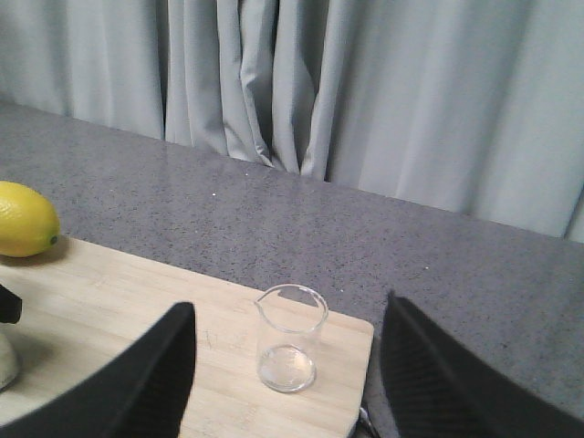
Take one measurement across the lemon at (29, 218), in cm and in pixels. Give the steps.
Real span: about 5.9 cm
Edge pixels: (29, 188), (29, 255)
Span in pixels = 255 - 188 = 67 px
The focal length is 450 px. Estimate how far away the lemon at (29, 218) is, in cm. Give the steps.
Distance = focal length * real span / span in pixels = 450 * 5.9 / 67 = 39.6 cm
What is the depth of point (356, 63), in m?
0.64
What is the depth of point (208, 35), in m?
0.66
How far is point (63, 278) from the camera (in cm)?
39.6
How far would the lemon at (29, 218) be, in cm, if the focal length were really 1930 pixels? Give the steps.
Distance = focal length * real span / span in pixels = 1930 * 5.9 / 67 = 170.0 cm
